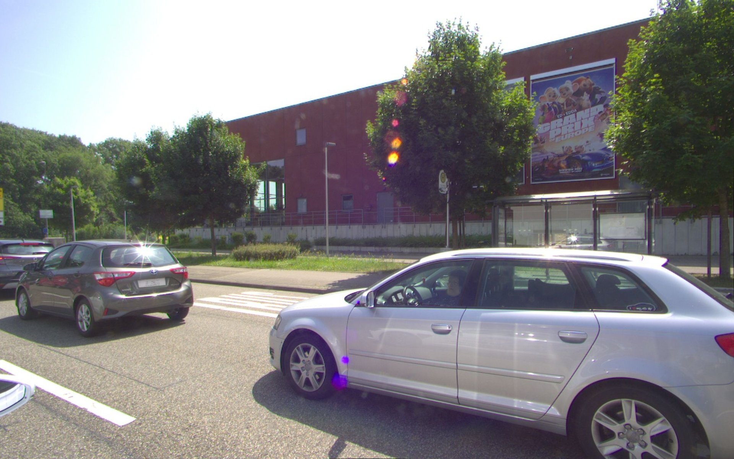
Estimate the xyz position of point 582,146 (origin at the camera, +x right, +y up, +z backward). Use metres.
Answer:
(12.40, 4.98, -21.69)

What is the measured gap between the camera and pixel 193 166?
20546 mm

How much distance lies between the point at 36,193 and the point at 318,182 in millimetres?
67650

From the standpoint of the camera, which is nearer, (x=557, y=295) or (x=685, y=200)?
(x=557, y=295)

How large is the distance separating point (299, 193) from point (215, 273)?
18.5 meters

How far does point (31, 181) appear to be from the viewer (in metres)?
72.9

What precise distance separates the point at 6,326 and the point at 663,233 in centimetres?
2409

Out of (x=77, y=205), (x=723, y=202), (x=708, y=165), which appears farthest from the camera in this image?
(x=77, y=205)

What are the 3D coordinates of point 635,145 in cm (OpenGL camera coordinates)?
(731, 238, -1024)

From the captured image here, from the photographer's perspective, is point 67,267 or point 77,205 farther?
point 77,205

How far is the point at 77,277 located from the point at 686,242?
23.3m

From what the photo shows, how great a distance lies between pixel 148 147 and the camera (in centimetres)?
2438

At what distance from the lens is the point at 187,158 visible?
20285 millimetres

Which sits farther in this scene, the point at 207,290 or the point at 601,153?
the point at 601,153

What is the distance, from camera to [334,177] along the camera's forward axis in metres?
31.0

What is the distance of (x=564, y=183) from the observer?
22220mm

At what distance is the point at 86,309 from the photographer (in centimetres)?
590

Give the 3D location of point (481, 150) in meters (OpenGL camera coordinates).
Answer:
(3.67, 2.63, -12.01)

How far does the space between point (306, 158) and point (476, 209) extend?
2058cm

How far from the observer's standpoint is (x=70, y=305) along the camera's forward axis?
6.16 m

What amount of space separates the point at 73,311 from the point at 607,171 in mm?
24051

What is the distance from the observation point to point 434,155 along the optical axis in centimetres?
1167

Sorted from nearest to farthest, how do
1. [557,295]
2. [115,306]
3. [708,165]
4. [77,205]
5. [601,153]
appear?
1. [557,295]
2. [115,306]
3. [708,165]
4. [601,153]
5. [77,205]
